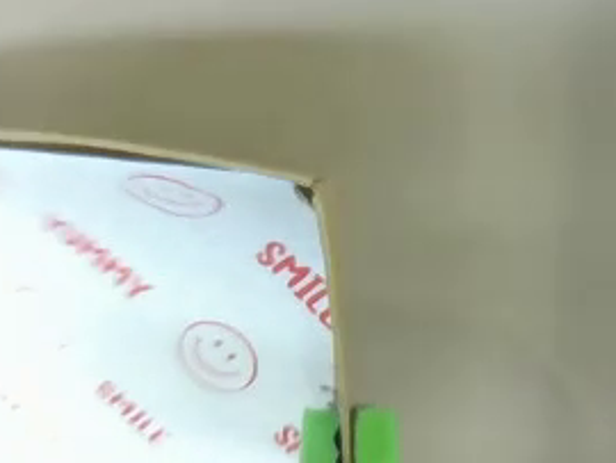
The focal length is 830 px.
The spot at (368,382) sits 9.3 inches from the camera.
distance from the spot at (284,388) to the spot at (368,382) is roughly 3.1 inches
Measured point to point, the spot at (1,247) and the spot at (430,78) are 4.2 inches apart.
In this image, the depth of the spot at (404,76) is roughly 7.8 inches.
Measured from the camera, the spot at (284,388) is 6.4 inches away.
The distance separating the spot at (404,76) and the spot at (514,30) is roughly 1.1 inches.
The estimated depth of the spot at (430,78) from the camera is 7.8 inches.
